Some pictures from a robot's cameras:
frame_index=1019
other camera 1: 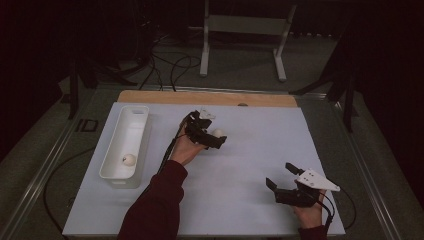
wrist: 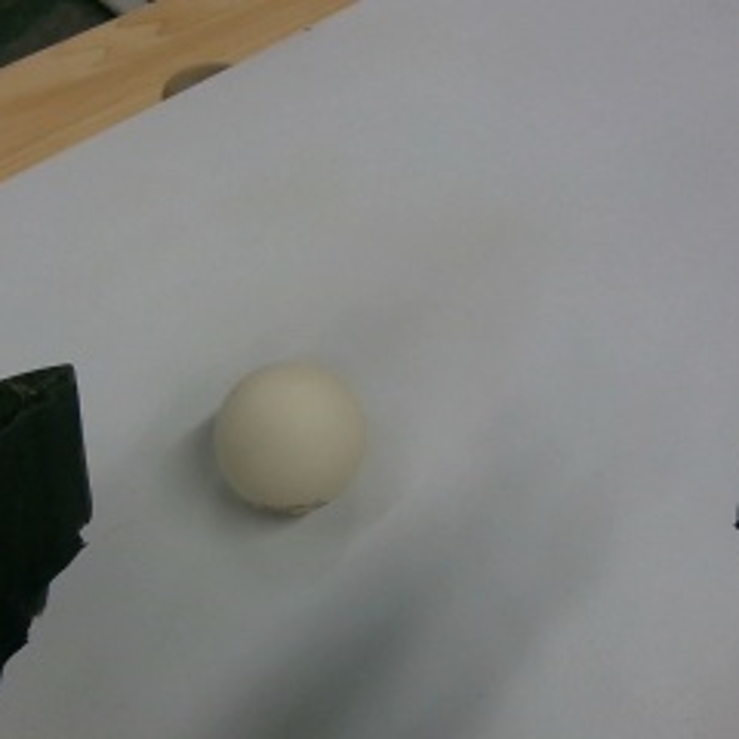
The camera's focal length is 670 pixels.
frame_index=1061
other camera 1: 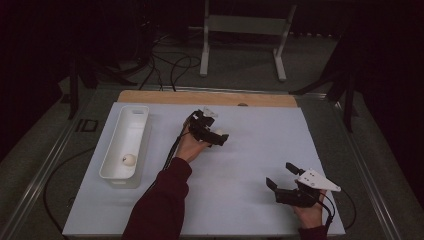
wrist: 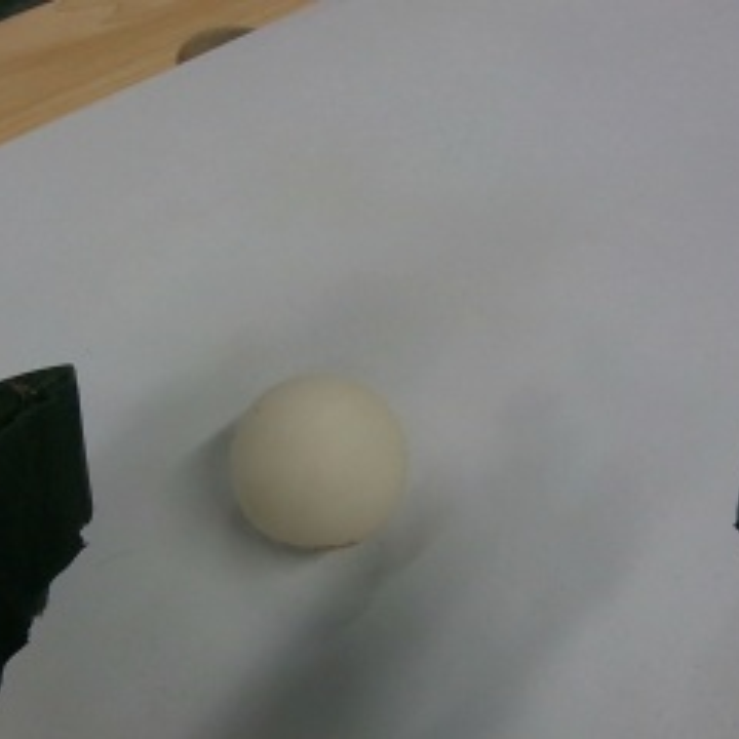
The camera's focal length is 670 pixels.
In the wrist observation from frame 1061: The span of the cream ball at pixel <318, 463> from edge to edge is 40 millimetres.
